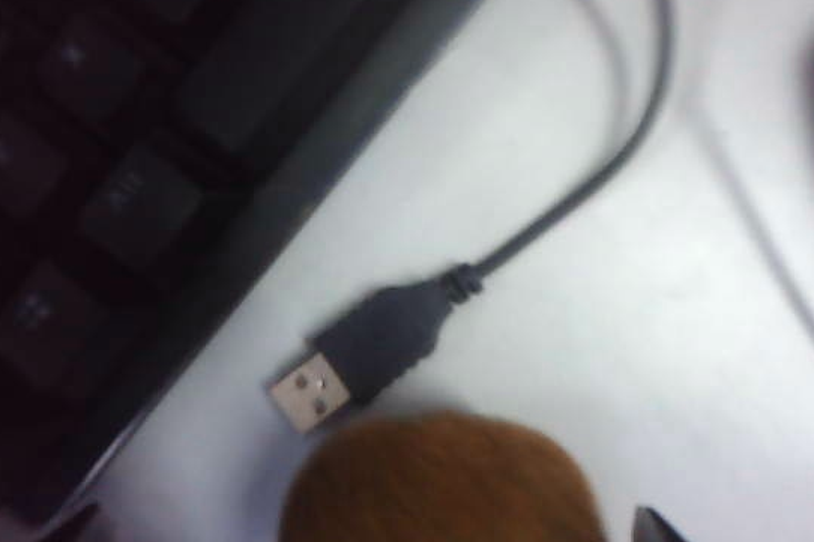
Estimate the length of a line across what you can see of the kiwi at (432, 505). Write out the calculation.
Real span ≈ 5.2 cm
Opposite edges: (286, 505), (596, 505)
Apparent span = 596 - 286 = 310 px
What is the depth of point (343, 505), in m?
0.11
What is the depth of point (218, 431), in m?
0.14
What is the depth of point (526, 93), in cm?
13.9
